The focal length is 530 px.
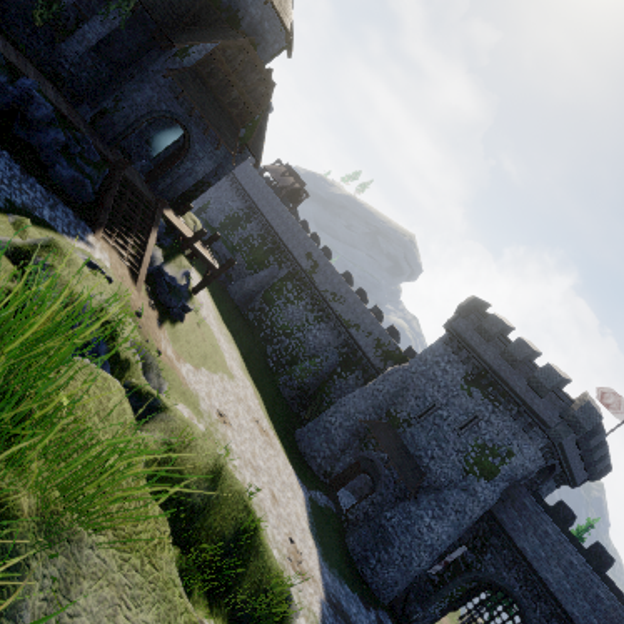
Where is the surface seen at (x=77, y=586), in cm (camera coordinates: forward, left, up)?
(238, 101, -115)

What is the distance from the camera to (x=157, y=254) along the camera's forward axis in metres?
26.3

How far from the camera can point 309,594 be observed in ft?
78.9

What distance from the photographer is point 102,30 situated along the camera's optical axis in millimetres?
25326

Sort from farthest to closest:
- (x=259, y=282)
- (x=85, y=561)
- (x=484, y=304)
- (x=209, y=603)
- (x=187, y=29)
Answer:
1. (x=259, y=282)
2. (x=484, y=304)
3. (x=187, y=29)
4. (x=209, y=603)
5. (x=85, y=561)

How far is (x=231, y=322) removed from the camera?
46523mm

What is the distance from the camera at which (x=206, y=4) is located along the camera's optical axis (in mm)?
27844

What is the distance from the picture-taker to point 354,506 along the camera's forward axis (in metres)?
37.8

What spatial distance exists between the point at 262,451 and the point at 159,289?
35.3ft

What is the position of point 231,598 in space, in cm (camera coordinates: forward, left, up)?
(1242, 182, -620)

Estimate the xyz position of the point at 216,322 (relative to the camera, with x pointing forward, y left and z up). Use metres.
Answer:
(41.15, 7.47, -0.62)

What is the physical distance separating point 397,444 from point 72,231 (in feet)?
84.3

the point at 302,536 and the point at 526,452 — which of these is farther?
the point at 526,452

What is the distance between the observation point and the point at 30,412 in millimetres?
2632

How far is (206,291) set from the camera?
45637 mm

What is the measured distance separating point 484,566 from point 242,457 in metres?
18.1

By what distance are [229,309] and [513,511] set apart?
27.9 metres

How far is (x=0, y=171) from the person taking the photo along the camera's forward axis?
1797cm

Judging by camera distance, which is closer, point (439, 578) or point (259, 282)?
point (439, 578)

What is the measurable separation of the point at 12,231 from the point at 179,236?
14478 millimetres

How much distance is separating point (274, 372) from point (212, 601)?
37916 millimetres

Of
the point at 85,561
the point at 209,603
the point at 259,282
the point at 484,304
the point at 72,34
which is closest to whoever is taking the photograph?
the point at 85,561

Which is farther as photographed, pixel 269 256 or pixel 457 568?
pixel 269 256
